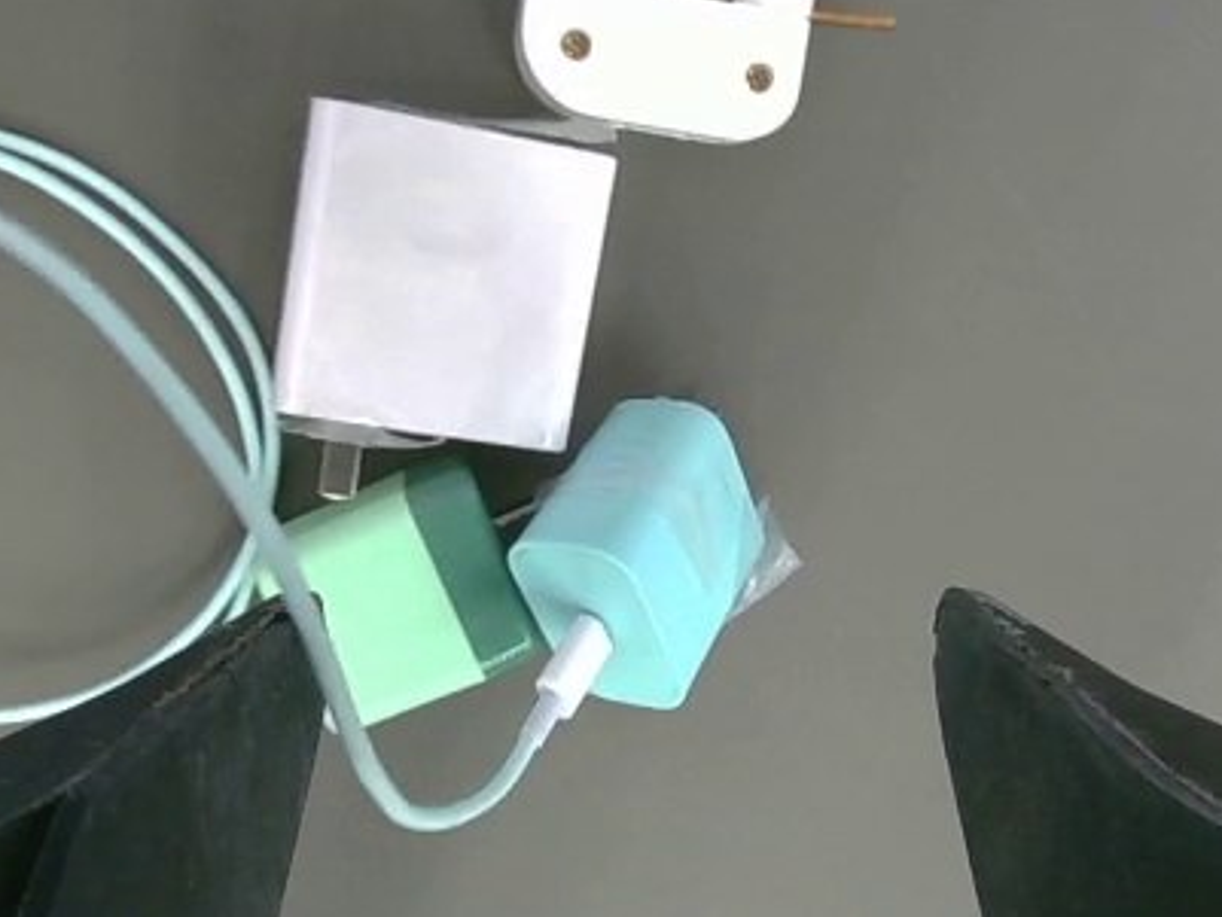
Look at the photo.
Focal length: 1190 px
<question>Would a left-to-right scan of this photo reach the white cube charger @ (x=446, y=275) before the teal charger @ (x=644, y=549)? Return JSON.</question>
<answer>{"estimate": "yes"}</answer>
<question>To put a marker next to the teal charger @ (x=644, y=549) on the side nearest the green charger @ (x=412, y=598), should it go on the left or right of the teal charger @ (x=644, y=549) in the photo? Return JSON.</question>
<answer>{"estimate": "left"}</answer>
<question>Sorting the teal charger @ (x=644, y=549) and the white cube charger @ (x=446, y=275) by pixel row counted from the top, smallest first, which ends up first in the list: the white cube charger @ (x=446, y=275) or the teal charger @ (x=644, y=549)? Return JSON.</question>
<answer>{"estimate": "the white cube charger"}</answer>
